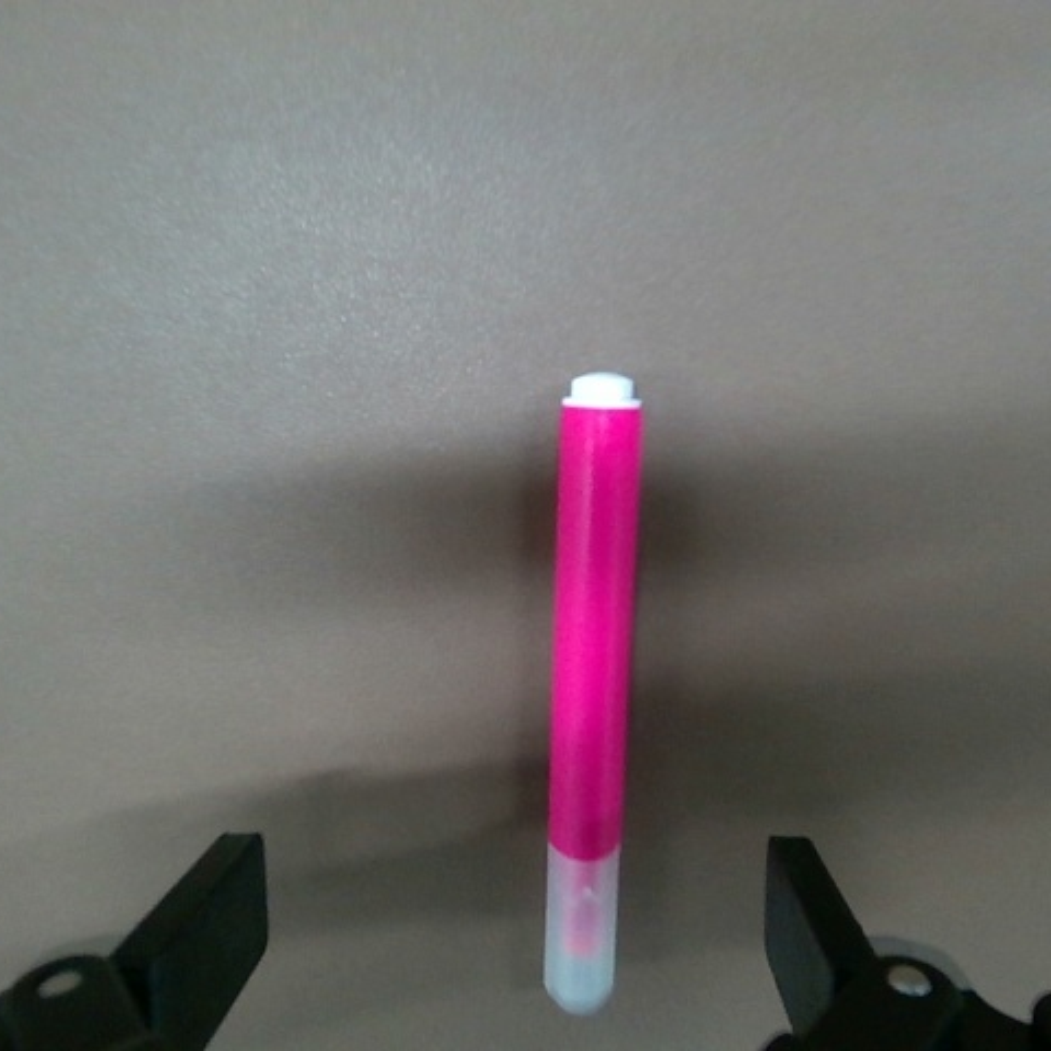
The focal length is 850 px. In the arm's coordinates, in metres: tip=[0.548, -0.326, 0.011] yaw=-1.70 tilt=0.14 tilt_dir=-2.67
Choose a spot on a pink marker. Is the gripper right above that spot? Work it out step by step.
Pink marker: pixel (594, 682)
Where the gripper would land: (516, 799)
Offset right in the image ≈ 0.016 m
Offset up in the image ≈ 0.034 m
Image right, in the arm's axes = (cos(yaw), sin(yaw)) = (cos(-1.70), sin(-1.70)) = (-0.129, -0.992)
Image up, in the arm's axes = (-sin(yaw), cos(yaw)) = (0.992, -0.129)
Move = offset right × image right + offset up × image up = 0.016 × (-0.129, -0.992) + 0.034 × (0.992, -0.129) = (0.032, -0.020) m
Target = tip + move = (0.548, -0.326) + (0.032, -0.020) = (0.580, -0.346) m
Length of the move = √(0.032² + (-0.020)²) = 0.038 m
Lined up (within 0.02 m)? 0.038 ≥ 0.02, so no
